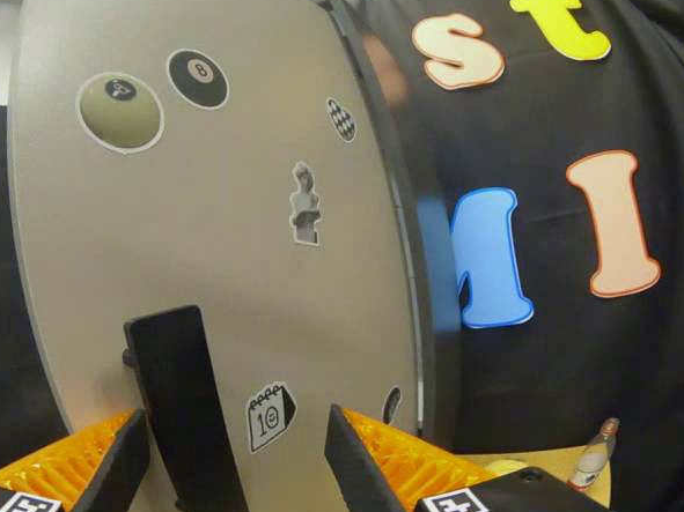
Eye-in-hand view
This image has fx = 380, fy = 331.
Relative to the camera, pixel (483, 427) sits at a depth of 719 millimeters.
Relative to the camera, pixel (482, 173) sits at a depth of 698 millimeters.
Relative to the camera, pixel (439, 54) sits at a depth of 696 millimeters.
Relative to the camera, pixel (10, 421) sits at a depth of 621 millimeters.
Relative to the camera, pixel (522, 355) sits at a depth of 684 millimeters.
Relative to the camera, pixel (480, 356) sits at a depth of 723 millimeters.
